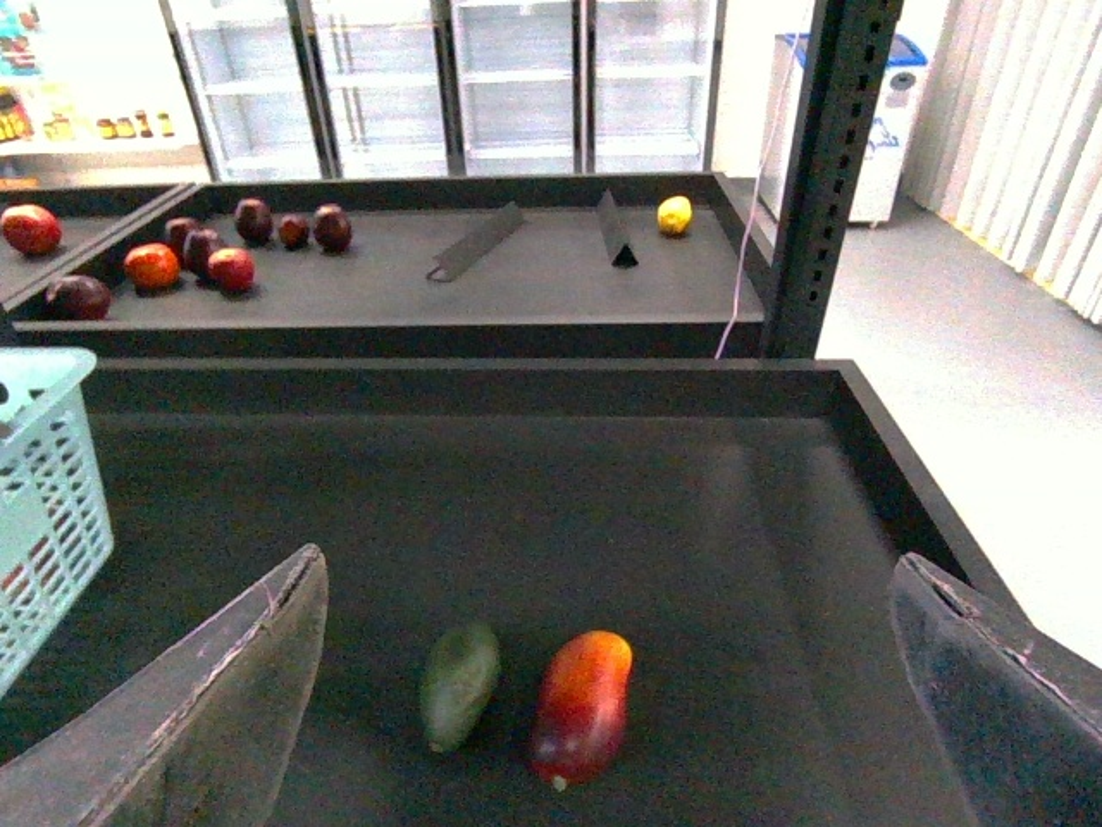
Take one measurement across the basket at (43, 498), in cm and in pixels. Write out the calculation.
Real span ≈ 23.4 cm
Opposite edges: (56, 348), (56, 628)
Span in the image = 628 - 348 = 280 px
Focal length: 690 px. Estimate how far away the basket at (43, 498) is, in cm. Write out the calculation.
Distance from the camera = focal length × real span / span in the image = 690 × 23.4 / 280 = 57.7 cm
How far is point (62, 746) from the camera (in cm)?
6.3
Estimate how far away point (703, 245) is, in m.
1.32
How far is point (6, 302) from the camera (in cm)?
101.7
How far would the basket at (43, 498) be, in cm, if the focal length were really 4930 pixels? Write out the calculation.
Distance from the camera = focal length × real span / span in the image = 4930 × 23.4 / 280 = 412.0 cm
